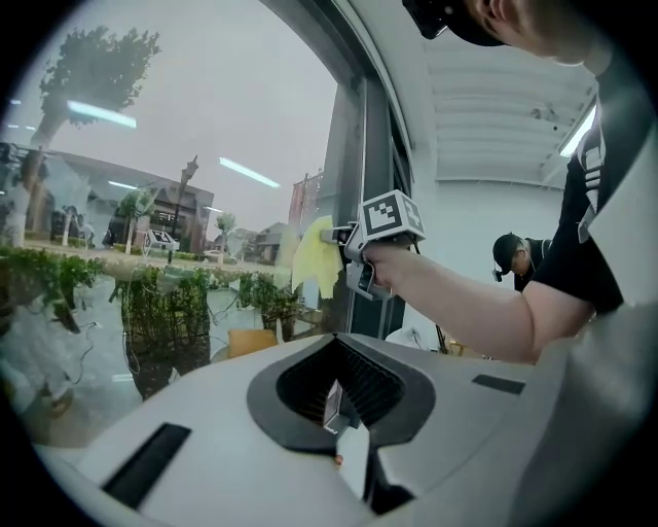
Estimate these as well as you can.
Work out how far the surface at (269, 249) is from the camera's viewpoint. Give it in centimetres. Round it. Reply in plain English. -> The z-distance from the camera to the surface at (269, 249) is 41 cm.
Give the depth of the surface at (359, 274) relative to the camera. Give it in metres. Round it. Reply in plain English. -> The z-distance from the camera to the surface at (359, 274) is 0.25 m.
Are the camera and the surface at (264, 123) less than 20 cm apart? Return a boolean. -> False
